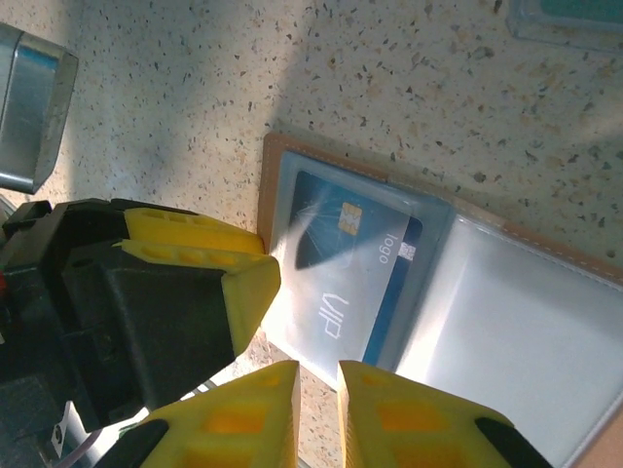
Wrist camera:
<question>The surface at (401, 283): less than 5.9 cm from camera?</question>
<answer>No.</answer>
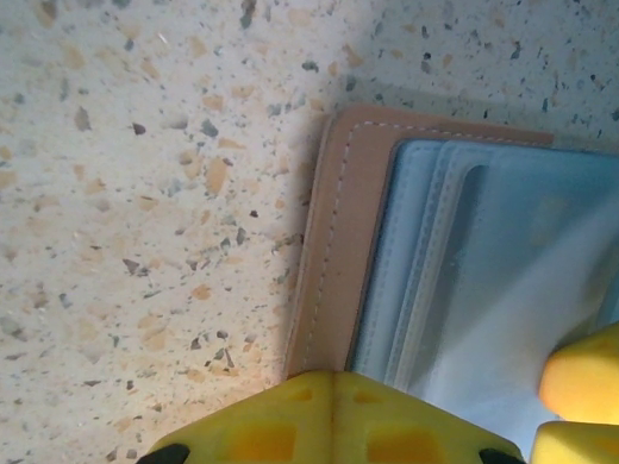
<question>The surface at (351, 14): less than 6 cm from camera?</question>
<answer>No.</answer>
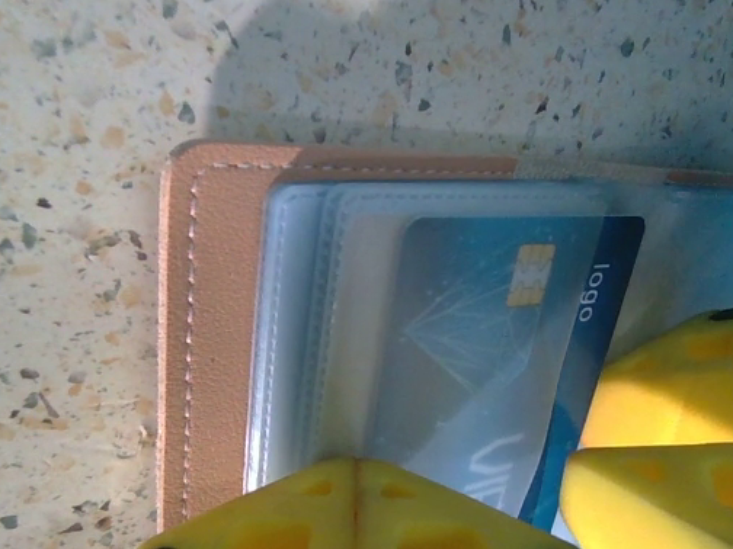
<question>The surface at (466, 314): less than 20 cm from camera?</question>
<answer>Yes.</answer>
